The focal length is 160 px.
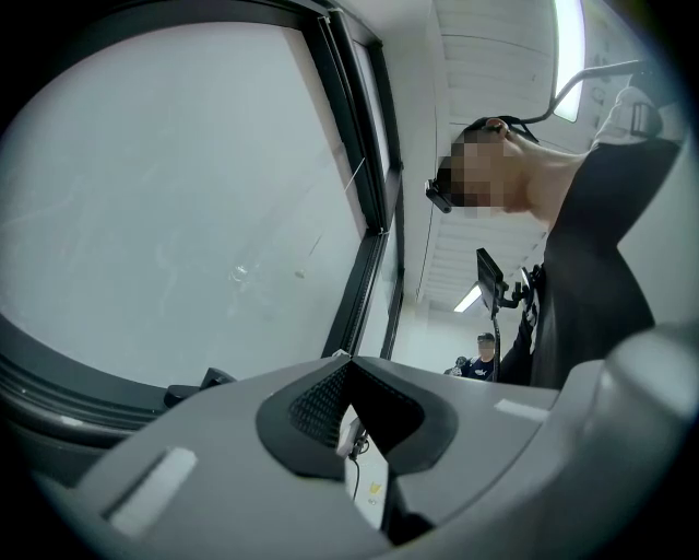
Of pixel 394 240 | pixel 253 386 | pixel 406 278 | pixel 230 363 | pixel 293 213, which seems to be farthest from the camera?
pixel 406 278

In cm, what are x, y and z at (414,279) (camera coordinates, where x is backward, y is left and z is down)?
(-284.6, -115.7, 0.6)

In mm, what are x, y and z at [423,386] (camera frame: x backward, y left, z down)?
(-66, -34, 51)

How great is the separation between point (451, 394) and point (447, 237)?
240.8 centimetres

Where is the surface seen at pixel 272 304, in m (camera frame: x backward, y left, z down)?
(-0.326, 0.163, 0.054)

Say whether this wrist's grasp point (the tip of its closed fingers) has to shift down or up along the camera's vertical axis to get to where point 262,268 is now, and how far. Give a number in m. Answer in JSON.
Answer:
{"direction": "up", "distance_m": 0.074}

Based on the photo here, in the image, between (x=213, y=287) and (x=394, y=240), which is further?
(x=394, y=240)

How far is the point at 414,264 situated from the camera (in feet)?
8.12

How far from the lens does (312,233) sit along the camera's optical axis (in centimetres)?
42.5

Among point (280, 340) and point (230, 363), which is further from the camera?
point (280, 340)

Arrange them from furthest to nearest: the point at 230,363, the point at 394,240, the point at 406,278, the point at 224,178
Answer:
the point at 406,278 > the point at 394,240 > the point at 230,363 > the point at 224,178

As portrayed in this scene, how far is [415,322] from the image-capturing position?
129.58 inches

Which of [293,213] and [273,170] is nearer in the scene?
[273,170]

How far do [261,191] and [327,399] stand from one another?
0.32m

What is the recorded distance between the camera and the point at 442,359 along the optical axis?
291.0 cm

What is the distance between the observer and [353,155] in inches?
19.14

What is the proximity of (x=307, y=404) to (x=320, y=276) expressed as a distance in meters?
0.44

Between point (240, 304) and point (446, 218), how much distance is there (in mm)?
2160

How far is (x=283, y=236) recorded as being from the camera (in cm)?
33.0

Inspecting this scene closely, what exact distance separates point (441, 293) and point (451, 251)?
1.35m

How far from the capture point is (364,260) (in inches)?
28.55

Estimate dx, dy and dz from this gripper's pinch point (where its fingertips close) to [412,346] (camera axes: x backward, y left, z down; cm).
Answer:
(-298.7, -125.5, 131.0)

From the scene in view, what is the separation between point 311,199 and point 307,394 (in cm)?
42.5

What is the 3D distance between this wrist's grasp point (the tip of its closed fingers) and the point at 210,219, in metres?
0.26

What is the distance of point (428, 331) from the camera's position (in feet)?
10.46

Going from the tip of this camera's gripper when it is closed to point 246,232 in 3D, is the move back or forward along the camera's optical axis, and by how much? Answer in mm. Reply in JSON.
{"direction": "forward", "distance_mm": 137}

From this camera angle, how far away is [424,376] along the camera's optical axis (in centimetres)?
7.4
